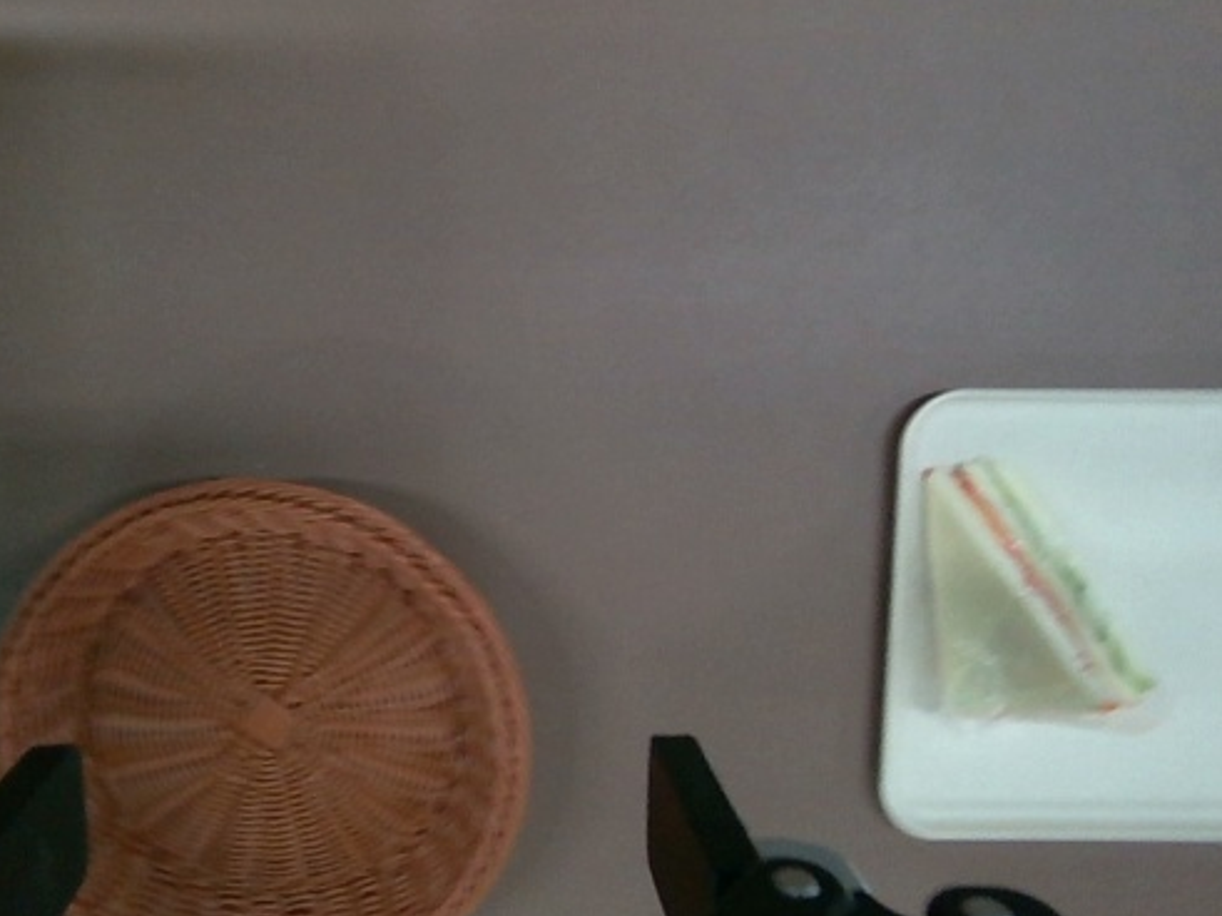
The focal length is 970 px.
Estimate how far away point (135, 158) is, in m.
0.536
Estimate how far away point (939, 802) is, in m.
0.571
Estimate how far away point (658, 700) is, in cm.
56.9
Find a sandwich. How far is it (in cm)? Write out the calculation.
Pixel: (1021, 606)
Endpoints: (1034, 509), (1043, 720)
Span in the image = √((1043 - 1034)² + (720 - 509)²) = 211 px
Actual span ≈ 12.7 cm
Depth = focal length × actual span / span in the image = 970 × 12.7 / 211 = 58.4 cm
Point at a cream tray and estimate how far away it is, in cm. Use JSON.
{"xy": [1215, 735], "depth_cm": 56.5}
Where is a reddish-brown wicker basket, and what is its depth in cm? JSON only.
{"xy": [257, 720], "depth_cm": 55.8}
